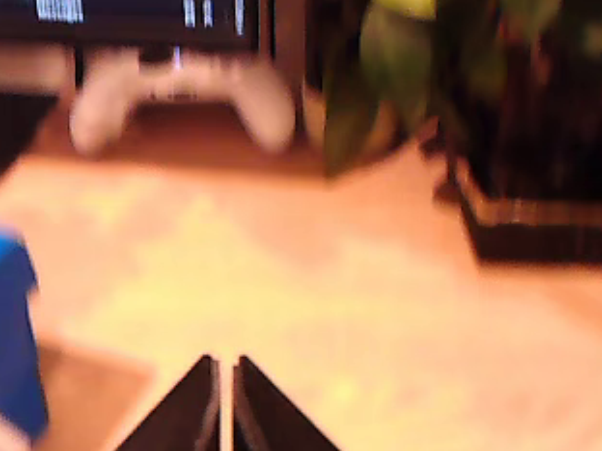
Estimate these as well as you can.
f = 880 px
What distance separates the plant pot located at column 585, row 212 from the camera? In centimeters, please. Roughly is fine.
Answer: The plant pot located at column 585, row 212 lies at roughly 48 cm from the camera.
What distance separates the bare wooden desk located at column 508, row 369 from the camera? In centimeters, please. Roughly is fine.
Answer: The bare wooden desk located at column 508, row 369 lies at roughly 44 cm from the camera.
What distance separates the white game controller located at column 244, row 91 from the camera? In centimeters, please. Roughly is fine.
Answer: The white game controller located at column 244, row 91 lies at roughly 61 cm from the camera.
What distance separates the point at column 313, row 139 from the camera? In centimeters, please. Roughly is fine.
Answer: The point at column 313, row 139 lies at roughly 61 cm from the camera.
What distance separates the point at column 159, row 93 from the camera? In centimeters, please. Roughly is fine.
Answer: The point at column 159, row 93 lies at roughly 62 cm from the camera.
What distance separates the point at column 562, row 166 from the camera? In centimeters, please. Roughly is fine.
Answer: The point at column 562, row 166 lies at roughly 55 cm from the camera.
